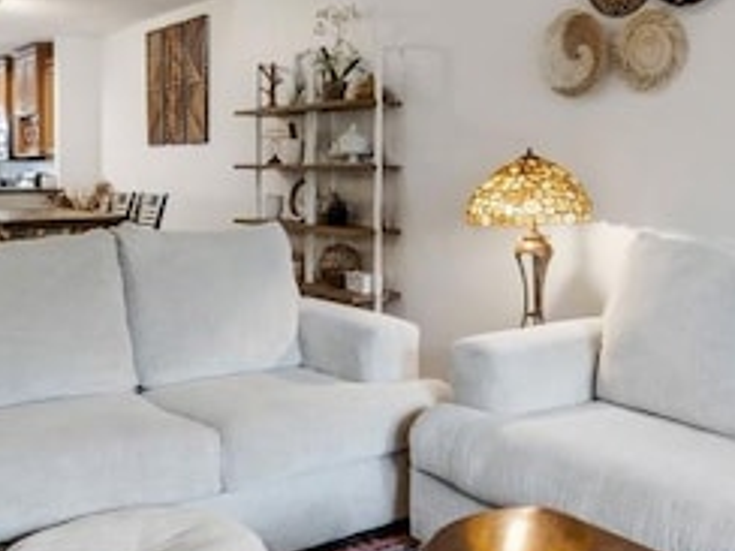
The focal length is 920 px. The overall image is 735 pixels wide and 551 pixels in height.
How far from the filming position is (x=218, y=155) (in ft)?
17.7

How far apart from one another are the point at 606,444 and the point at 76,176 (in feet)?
18.0

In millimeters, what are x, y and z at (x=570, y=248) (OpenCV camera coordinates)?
(774, -122, 3580)

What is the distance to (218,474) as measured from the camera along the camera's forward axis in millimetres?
2554

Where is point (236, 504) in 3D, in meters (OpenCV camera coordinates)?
(-0.36, 0.60, 2.61)

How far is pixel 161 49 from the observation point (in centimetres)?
594

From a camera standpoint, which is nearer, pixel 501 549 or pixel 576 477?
pixel 501 549

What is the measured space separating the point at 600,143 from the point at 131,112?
4.03 m

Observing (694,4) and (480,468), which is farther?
(694,4)

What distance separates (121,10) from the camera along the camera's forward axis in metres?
5.71

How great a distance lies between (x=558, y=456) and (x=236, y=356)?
120 cm

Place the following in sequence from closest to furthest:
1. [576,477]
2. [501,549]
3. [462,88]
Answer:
[501,549]
[576,477]
[462,88]

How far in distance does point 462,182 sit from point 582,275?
2.31 feet

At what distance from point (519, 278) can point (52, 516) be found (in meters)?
2.11

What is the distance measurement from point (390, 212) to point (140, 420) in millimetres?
2040

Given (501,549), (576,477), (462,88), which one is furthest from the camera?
(462,88)

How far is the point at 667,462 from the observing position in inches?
90.9

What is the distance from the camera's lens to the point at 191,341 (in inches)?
121

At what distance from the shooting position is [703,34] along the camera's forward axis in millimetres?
3066

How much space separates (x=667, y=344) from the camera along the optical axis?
107 inches

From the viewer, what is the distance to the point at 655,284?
2.80 metres

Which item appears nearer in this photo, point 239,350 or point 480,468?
point 480,468

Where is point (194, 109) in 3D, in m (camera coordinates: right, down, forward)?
(-1.08, -1.04, 5.60)
